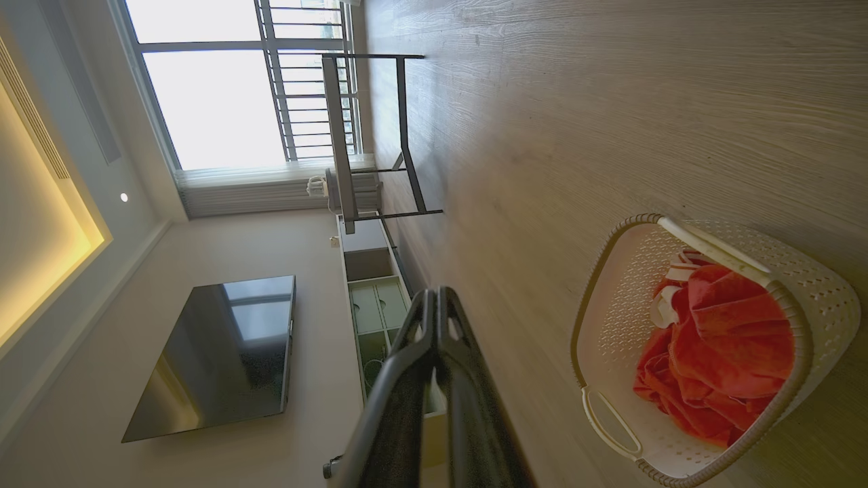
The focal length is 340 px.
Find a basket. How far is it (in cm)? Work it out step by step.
Position in the image: (664, 446)
Opposite edges: (620, 452), (766, 235)
Span in pixels = √((766 − 620)² + (452 − 235)²) = 262 px
Actual span ≈ 31.4 cm
Distance = focal length × actual span / span in pixels = 340 × 31.4 / 262 = 40.7 cm
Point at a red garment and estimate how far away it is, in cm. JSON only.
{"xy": [715, 361], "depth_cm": 37.0}
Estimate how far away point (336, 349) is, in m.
2.03
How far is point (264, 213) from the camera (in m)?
3.54
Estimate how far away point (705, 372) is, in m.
0.38
